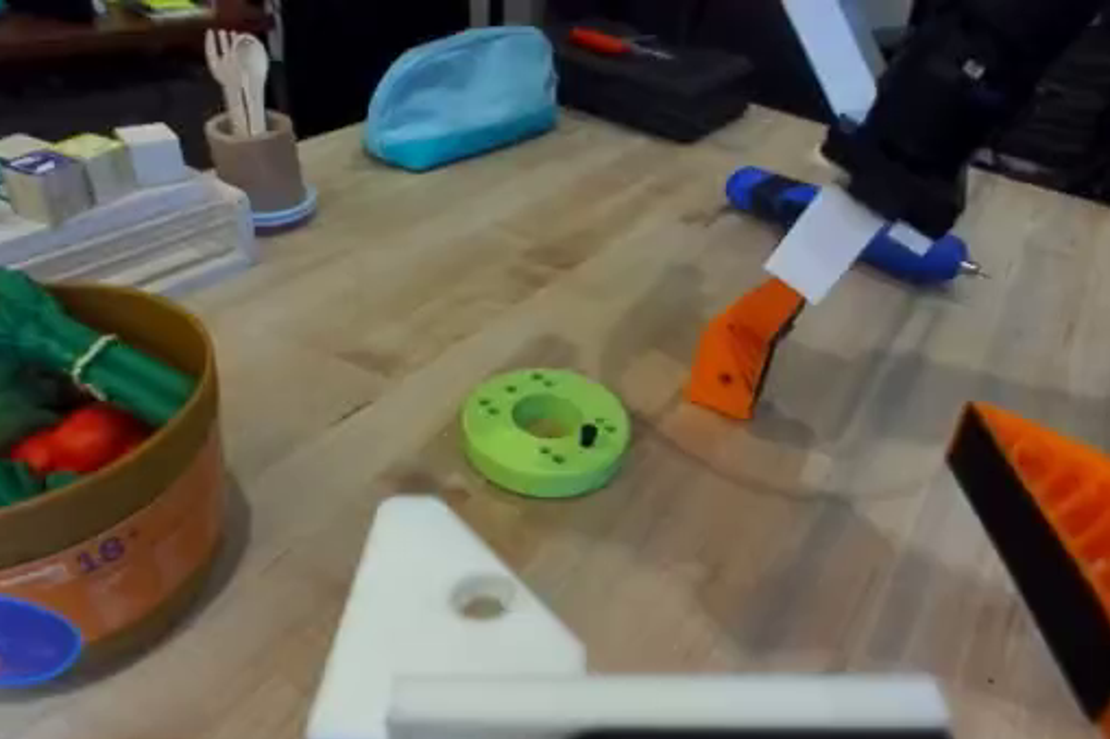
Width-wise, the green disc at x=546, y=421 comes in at 8.6 cm.
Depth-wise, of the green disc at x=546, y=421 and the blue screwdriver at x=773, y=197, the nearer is the green disc.
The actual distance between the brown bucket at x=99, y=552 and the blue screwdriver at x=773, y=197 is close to 56.8 cm.
